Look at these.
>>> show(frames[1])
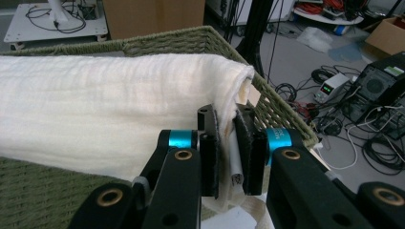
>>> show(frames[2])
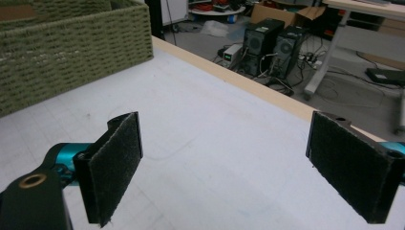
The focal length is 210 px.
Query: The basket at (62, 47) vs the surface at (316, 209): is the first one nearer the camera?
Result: No
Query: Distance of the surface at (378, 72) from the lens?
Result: Approximately 1.76 meters
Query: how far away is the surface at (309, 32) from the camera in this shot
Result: Approximately 2.49 meters
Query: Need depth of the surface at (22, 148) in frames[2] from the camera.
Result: Approximately 0.29 meters
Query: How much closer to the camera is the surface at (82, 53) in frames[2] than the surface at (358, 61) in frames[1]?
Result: 1.55 meters
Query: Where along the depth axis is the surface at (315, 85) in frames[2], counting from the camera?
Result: Approximately 1.53 meters
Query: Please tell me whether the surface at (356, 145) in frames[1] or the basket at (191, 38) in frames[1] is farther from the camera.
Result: The surface at (356, 145) in frames[1]
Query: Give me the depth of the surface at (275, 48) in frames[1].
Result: Approximately 1.97 meters
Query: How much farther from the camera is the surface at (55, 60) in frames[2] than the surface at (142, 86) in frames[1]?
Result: 0.22 meters
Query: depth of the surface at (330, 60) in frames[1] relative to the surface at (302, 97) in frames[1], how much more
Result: Approximately 0.39 meters
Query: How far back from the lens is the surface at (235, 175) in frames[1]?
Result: Approximately 0.08 meters
